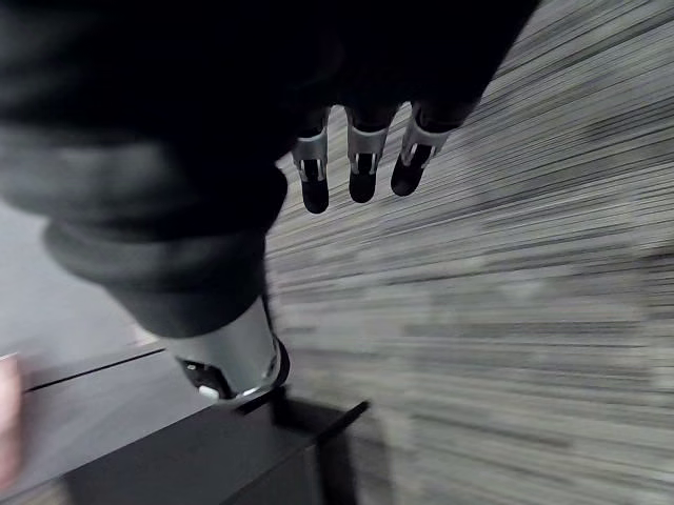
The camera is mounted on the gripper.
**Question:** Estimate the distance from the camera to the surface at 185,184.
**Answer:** That's 6.2 cm.

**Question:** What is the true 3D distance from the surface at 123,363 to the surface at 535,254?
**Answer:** Approximately 99.1 cm.

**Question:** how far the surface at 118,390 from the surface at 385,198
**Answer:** 84.7 cm or so.

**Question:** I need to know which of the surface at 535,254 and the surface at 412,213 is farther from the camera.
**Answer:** The more distant is the surface at 412,213.

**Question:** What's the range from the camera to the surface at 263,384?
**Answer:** It's 17.9 cm away.

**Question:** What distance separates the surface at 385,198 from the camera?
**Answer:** It's about 61.6 cm away.

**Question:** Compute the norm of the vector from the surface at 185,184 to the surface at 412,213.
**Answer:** It comes to 56.0 cm.

